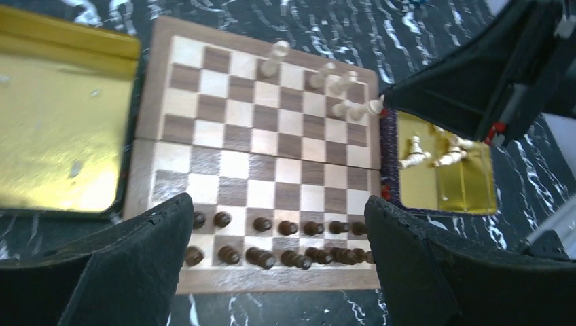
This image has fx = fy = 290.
Can you see if the gold tray at pixel (68,62) is left of the fingertips? Reply YES or NO.
Answer:
YES
fingertips—the board at pixel (242,142) distance? Tell me briefly.
Answer:
About 18.0 centimetres from the board at pixel (242,142).
Is the gold tray at pixel (68,62) still farther away than 10 centimetres along the line the tool tip is pointing? Reply YES or NO.
Answer:
YES
